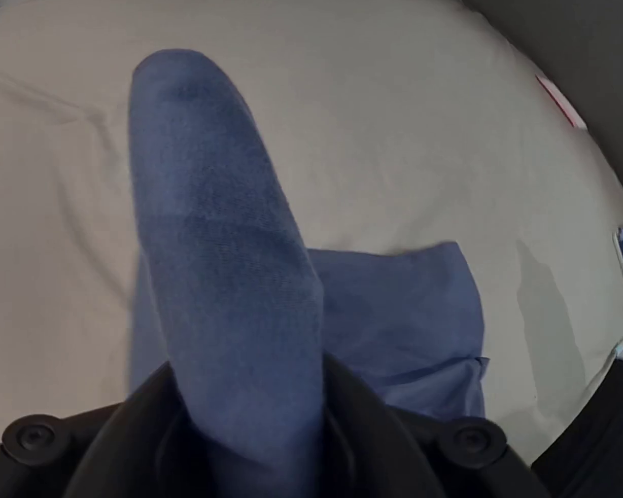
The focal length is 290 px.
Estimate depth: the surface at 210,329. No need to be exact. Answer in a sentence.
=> The camera sees the surface at 210,329 at a depth of 7 centimeters.
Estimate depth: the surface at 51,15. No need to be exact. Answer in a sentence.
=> The camera sees the surface at 51,15 at a depth of 32 centimeters.
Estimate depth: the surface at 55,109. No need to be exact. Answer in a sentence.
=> The camera sees the surface at 55,109 at a depth of 24 centimeters.
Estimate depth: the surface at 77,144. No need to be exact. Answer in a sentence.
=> The camera sees the surface at 77,144 at a depth of 23 centimeters.
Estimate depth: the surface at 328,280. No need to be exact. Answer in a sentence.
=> The camera sees the surface at 328,280 at a depth of 23 centimeters.
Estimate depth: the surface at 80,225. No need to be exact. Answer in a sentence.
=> The camera sees the surface at 80,225 at a depth of 21 centimeters.
